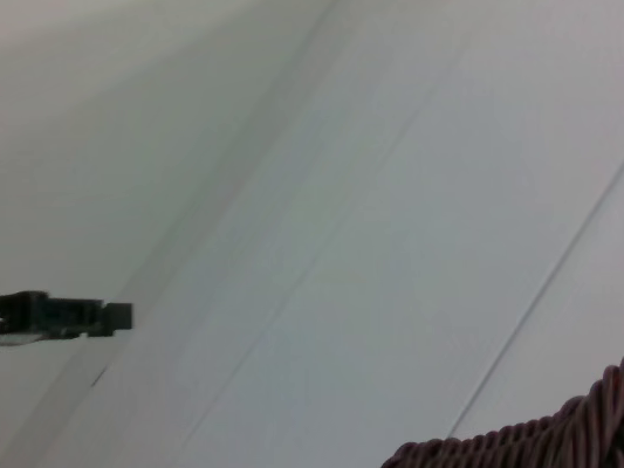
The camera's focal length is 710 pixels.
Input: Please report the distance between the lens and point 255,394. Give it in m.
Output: 0.683
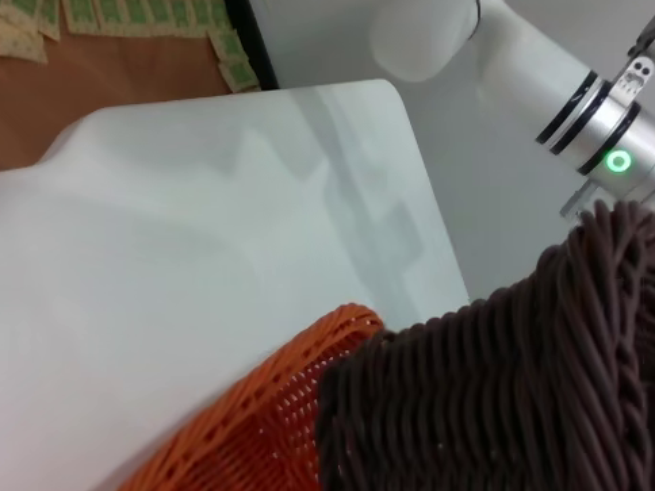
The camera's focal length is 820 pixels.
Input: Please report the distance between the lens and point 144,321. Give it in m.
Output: 0.430
